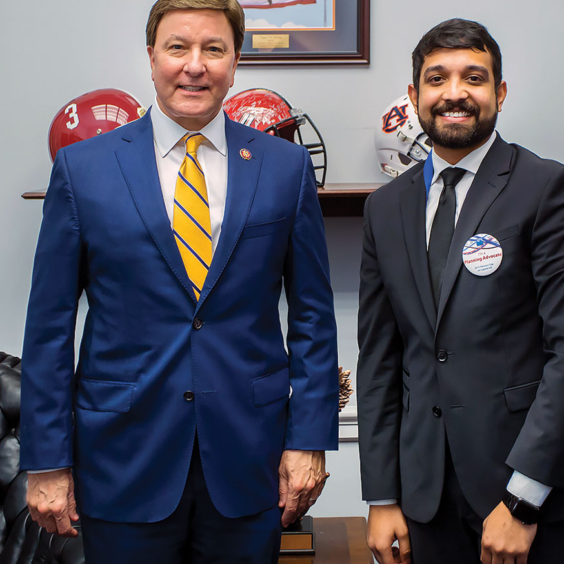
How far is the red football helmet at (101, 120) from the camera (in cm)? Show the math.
Endpoints: (50, 156), (145, 109)
True size ≈ 33.3 cm
Size in the image = √((145 − 50)² + (156 − 109)²) = 106 px
Focal length ≈ 720 px
Depth = focal length × true size / size in the image = 720 × 33.3 / 106 = 226.2 cm
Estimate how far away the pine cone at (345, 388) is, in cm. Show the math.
Endpoints: (341, 366), (341, 410)
True size ≈ 13.1 cm
Size in the image = 410 − 366 = 44 px
Depth = focal length × true size / size in the image = 720 × 13.1 / 44 = 214.4 cm
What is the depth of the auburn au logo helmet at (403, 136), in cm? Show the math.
Endpoints: (385, 108), (413, 165)
True size ≈ 20.7 cm
Size in the image = √((413 − 385)² + (165 − 108)²) = 64 px
Depth = focal length × true size / size in the image = 720 × 20.7 / 64 = 232.9 cm
